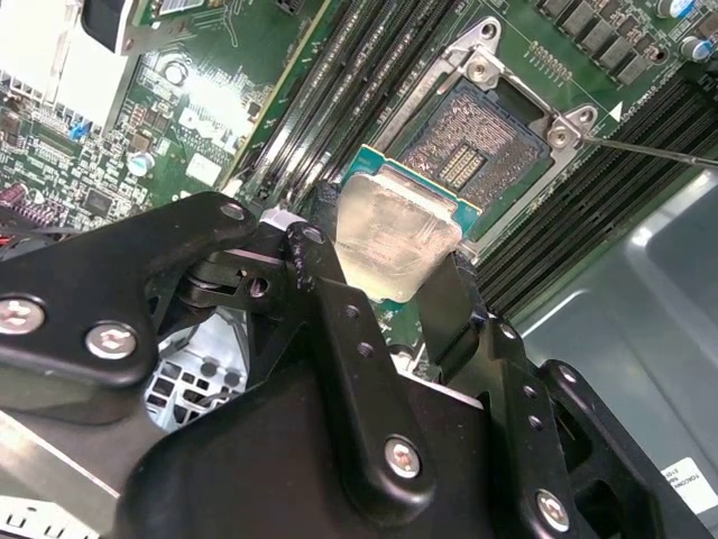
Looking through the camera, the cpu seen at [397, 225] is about 14.3cm away.
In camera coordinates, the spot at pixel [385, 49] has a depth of 17.1cm.
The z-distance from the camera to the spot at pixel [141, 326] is 6.5cm.
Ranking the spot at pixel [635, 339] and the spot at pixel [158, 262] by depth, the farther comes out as the spot at pixel [635, 339].
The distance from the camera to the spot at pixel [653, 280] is 19.8cm.
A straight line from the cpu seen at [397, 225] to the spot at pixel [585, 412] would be 7.4cm long.
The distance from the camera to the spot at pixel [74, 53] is 16.7cm.
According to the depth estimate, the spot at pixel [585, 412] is 10.0cm from the camera.
